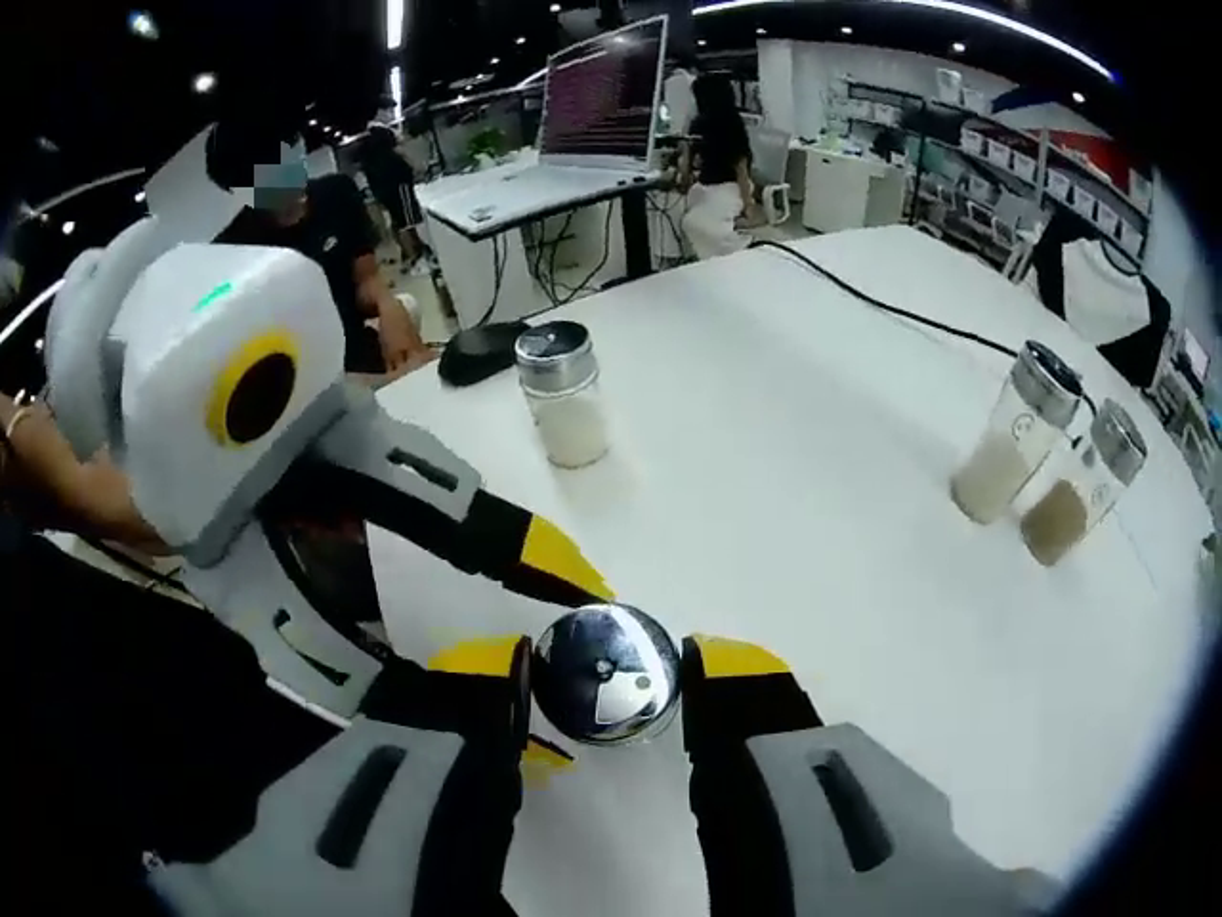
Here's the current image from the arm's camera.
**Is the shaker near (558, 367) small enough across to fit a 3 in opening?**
Yes.

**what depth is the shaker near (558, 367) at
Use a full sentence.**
Relative to the camera, the shaker near (558, 367) sits at a depth of 8.3 in.

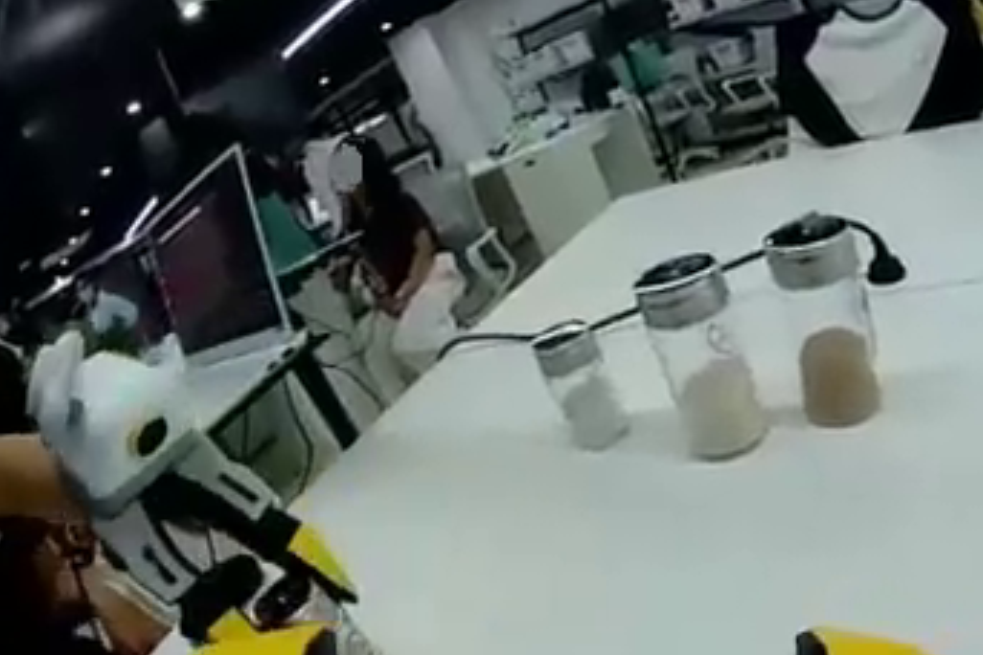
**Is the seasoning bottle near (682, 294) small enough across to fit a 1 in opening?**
No.

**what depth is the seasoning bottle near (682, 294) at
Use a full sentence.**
Relative to the camera, the seasoning bottle near (682, 294) sits at a depth of 13.0 in.

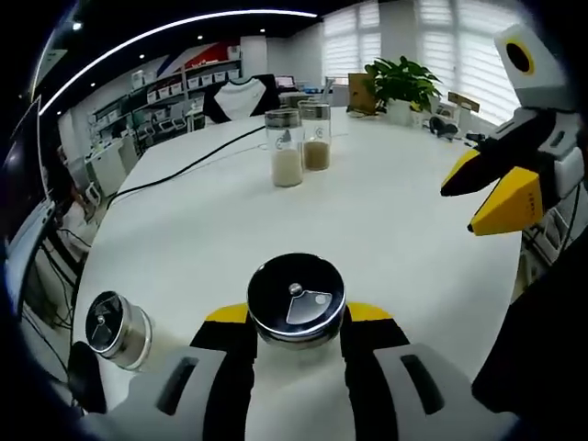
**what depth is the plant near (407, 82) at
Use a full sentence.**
Relative to the camera, the plant near (407, 82) sits at a depth of 23.8 in.

